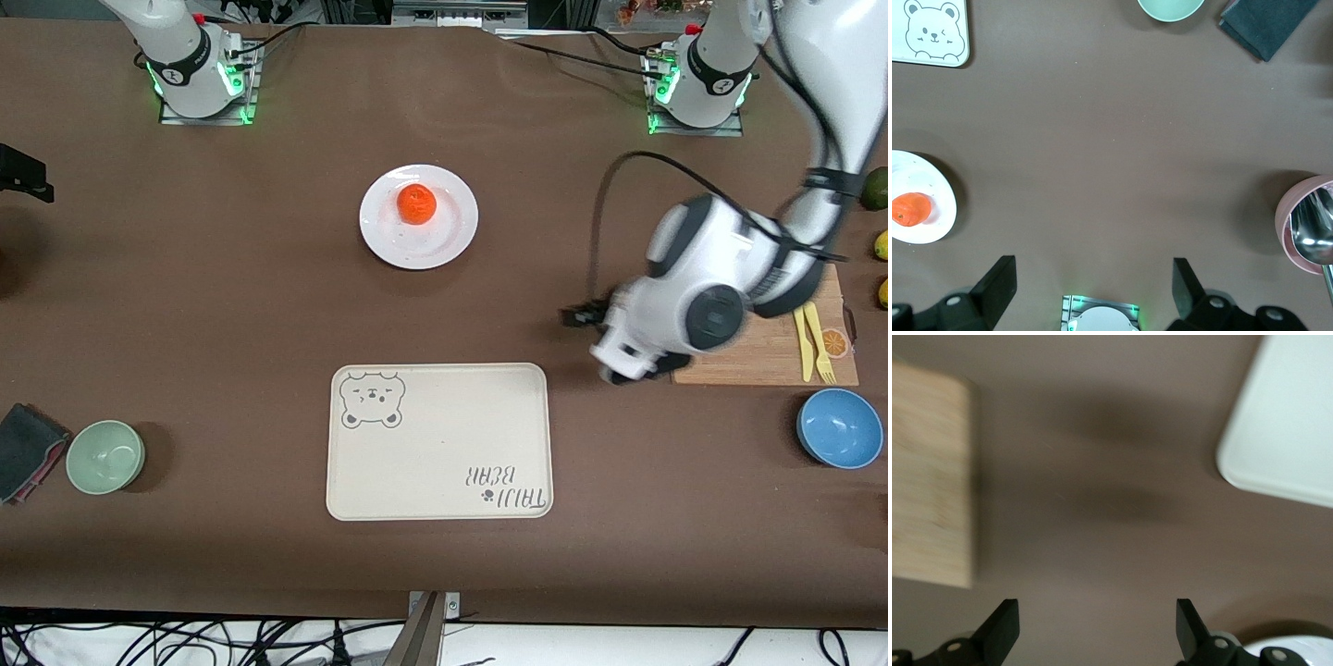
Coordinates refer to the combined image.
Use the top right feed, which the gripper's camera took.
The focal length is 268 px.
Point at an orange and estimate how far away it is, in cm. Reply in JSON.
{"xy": [910, 209], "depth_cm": 56.3}
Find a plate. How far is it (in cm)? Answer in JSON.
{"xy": [935, 222], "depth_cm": 61.5}
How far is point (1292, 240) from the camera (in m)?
0.513
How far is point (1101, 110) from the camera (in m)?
0.525
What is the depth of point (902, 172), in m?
0.591
